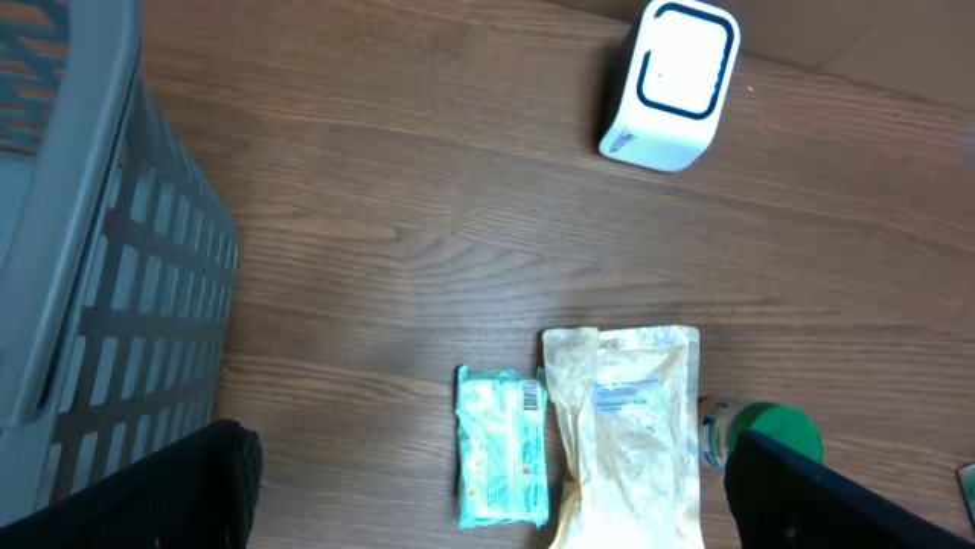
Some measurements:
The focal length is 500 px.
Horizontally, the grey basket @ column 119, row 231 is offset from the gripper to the left.
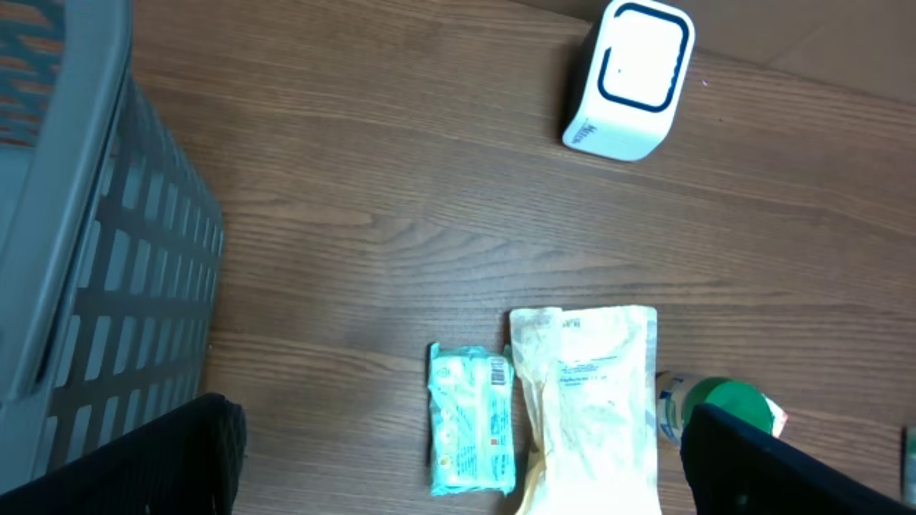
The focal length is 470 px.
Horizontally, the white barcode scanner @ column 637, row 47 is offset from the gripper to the right.
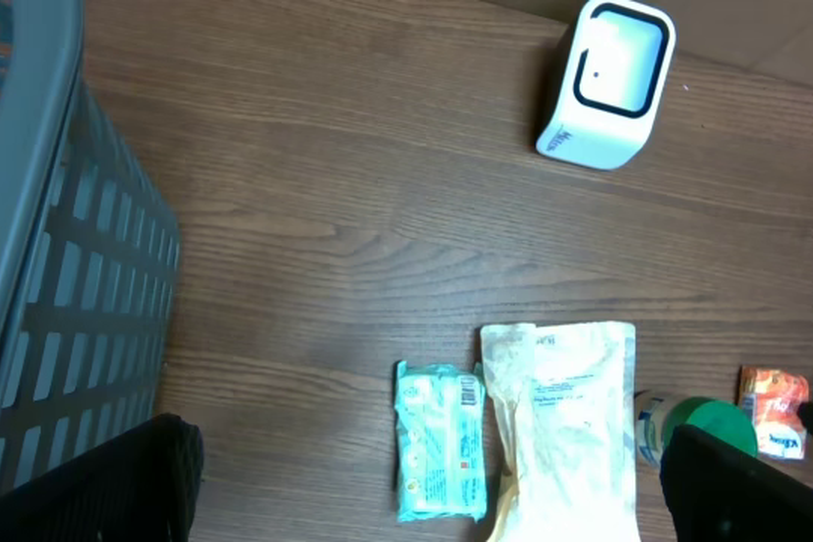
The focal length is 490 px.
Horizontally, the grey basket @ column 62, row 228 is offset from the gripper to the left.
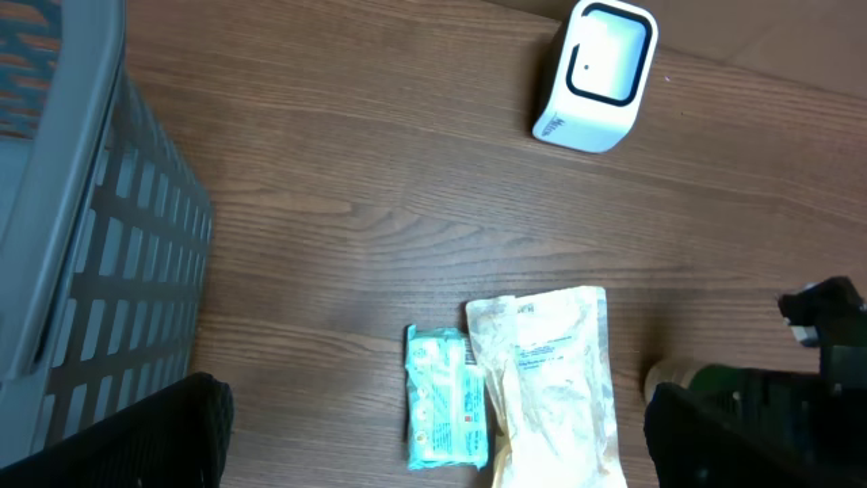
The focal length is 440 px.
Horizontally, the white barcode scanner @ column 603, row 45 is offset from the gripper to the right.
